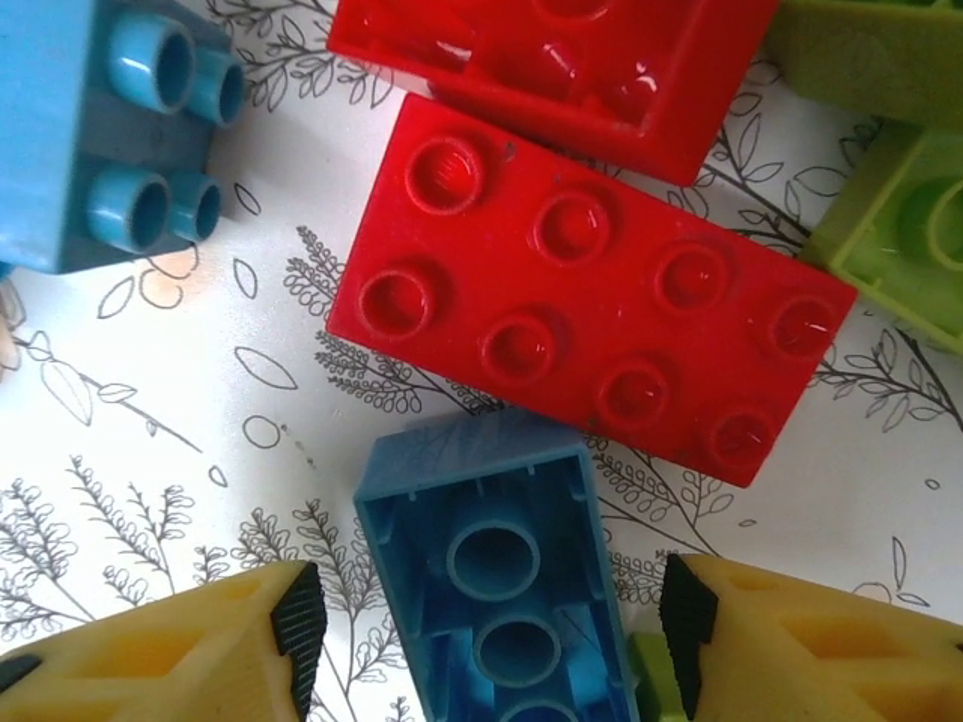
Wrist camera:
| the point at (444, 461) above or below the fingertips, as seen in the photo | above |
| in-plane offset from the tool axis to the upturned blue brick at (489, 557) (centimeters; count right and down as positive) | (-0.1, -0.8) |
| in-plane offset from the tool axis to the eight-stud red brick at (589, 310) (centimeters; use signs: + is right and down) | (+1.2, -4.6) |
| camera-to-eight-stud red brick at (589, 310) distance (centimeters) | 7.5 |
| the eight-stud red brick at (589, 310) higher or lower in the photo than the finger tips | higher |
